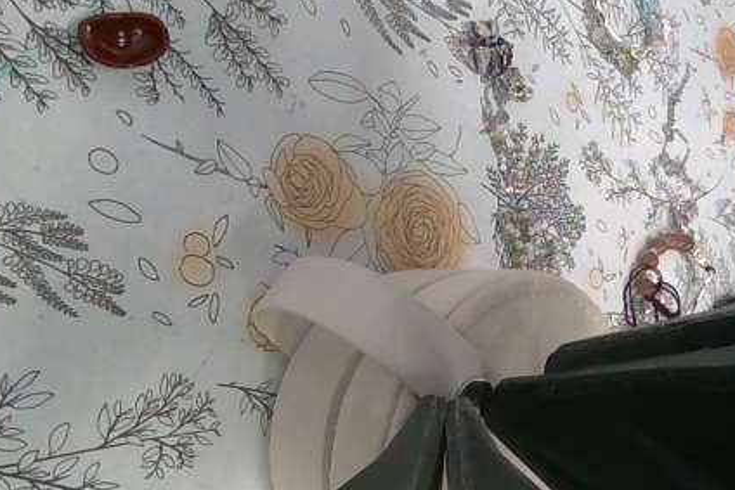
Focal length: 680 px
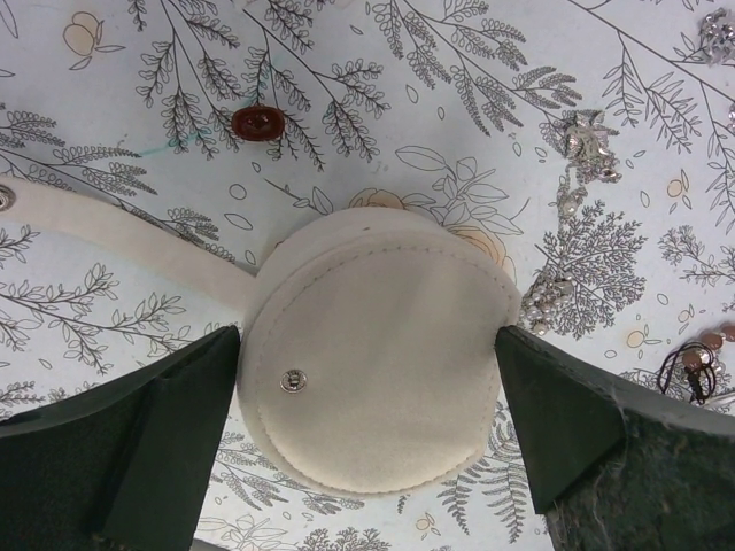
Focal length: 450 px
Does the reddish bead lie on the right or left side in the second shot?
Left.
